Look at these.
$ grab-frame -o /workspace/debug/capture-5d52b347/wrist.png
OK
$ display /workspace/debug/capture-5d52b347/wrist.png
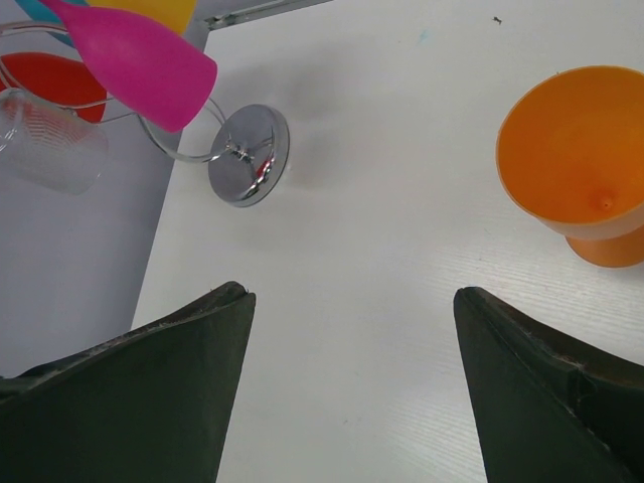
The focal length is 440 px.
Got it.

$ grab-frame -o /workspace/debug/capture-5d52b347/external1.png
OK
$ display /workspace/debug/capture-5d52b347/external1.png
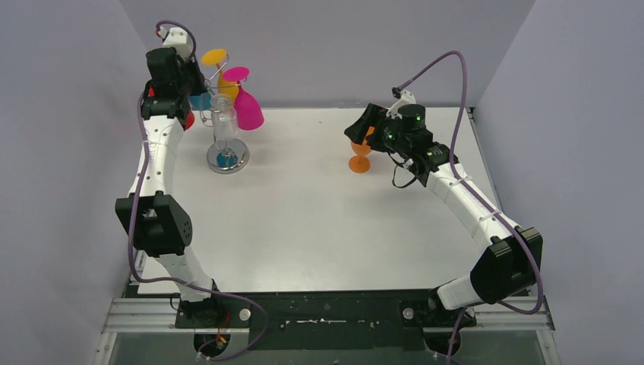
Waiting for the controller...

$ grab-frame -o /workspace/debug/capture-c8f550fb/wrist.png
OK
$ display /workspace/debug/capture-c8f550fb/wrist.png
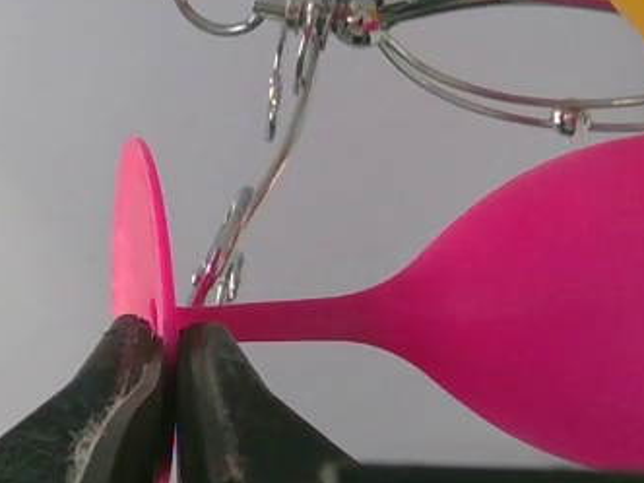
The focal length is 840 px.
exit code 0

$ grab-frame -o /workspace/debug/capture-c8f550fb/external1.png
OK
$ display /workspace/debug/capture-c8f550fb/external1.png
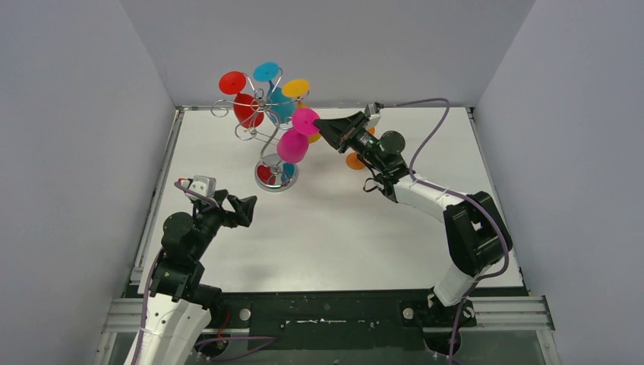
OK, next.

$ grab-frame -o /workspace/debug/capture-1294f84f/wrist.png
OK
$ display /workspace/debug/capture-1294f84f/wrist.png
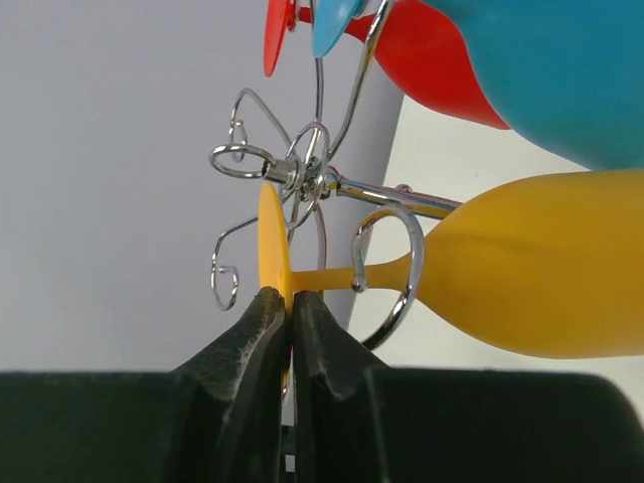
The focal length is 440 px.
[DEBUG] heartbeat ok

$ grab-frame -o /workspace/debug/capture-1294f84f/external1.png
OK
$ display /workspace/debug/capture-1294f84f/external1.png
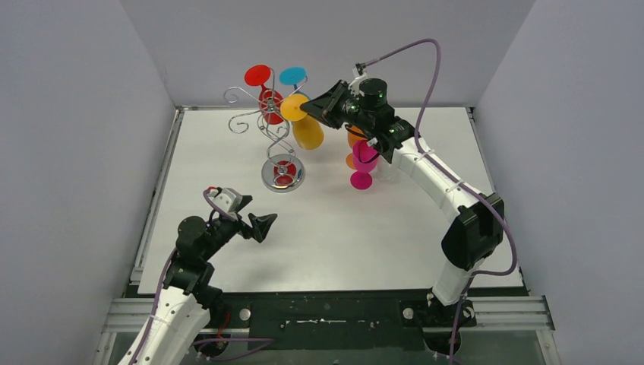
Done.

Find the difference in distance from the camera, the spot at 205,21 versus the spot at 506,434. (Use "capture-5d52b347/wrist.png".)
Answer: 0.692 meters
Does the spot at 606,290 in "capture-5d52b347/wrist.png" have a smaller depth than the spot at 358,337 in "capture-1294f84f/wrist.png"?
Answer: yes
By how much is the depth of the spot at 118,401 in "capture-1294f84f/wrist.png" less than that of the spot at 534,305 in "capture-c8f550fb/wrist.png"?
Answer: 0.136 meters
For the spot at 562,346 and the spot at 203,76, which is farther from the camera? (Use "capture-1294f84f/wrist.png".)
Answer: the spot at 203,76
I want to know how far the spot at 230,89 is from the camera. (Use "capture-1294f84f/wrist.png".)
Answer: 0.635 meters
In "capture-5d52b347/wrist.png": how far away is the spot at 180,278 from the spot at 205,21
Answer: 0.462 meters
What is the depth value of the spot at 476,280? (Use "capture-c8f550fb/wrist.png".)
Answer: 0.169 meters
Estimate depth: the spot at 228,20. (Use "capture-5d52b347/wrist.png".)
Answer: 0.754 meters
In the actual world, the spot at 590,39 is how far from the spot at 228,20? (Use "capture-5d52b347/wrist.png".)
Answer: 0.592 meters
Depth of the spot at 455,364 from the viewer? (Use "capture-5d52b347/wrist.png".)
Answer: 0.386 meters
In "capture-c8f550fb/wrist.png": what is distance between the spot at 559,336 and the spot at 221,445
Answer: 0.096 meters
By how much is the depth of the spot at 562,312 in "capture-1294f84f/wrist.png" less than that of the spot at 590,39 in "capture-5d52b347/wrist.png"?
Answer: 0.211 meters
